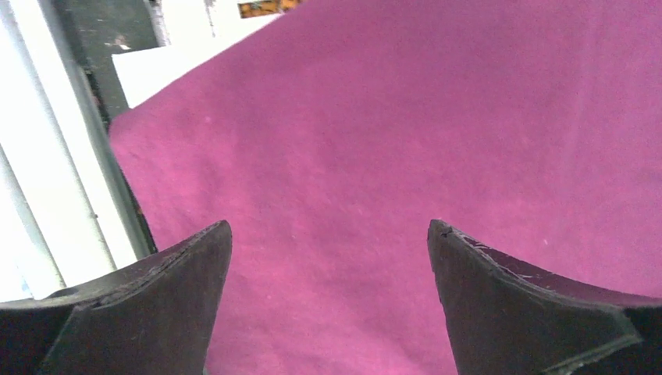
Is the cloth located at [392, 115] on the left or right of the gripper as seen in the photo?
Answer:
right
Quick check: fingertips to the cloth, along the approach axis, how far (mm)?
Answer:
about 87 mm
